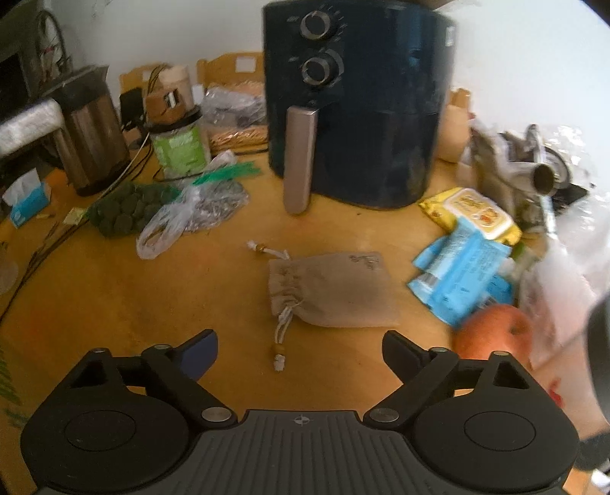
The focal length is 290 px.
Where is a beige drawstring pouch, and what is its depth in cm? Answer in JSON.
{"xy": [335, 291], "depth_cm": 27.6}
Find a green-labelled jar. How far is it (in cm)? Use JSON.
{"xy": [179, 144], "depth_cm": 38.2}
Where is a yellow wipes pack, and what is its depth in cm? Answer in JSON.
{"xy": [472, 213], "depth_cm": 31.4}
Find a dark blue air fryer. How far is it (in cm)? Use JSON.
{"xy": [358, 102], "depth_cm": 26.0}
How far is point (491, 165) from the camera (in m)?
0.283
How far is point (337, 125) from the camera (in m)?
0.288
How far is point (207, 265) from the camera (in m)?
0.320
